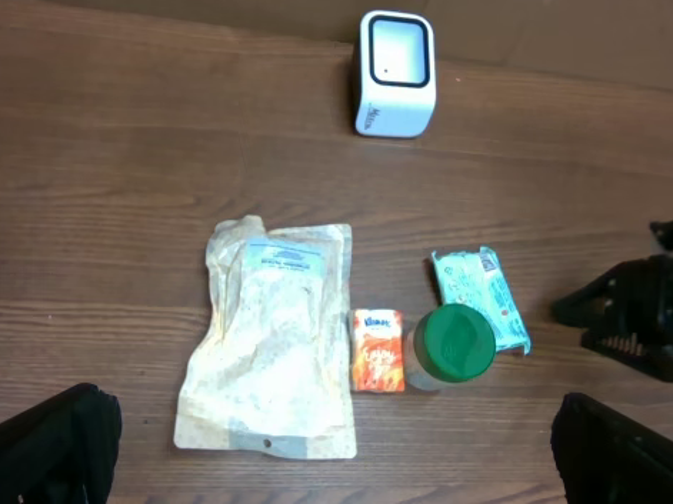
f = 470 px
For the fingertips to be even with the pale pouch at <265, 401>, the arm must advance 23.2 centimetres.
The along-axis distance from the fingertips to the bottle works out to 24.5 centimetres.
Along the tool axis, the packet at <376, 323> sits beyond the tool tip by 29.4 centimetres.
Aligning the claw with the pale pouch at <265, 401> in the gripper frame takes 5.8 centimetres left and 22.5 centimetres down.
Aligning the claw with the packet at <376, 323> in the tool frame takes 4.2 centimetres right and 18.6 centimetres down.
